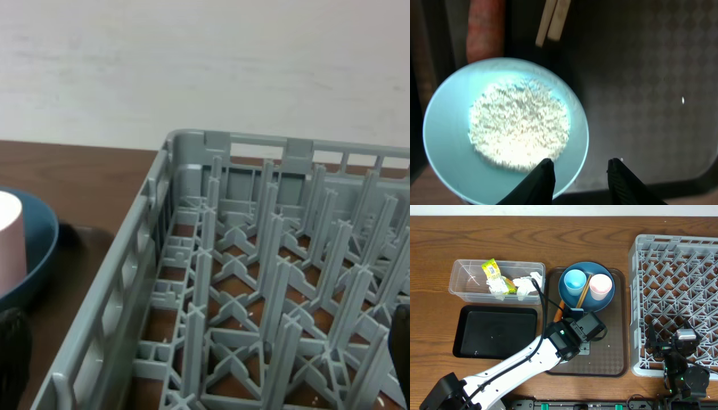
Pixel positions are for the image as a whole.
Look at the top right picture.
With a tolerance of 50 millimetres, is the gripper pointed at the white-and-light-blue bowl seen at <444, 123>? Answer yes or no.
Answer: no
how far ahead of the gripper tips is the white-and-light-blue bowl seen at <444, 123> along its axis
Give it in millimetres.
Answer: 51 millimetres
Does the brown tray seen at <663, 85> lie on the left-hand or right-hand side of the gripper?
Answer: right
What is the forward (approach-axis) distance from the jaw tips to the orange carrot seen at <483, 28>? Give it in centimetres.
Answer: 7.9 centimetres
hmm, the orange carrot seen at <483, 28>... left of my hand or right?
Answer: left
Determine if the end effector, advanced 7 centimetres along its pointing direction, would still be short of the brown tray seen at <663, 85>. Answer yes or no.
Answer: yes
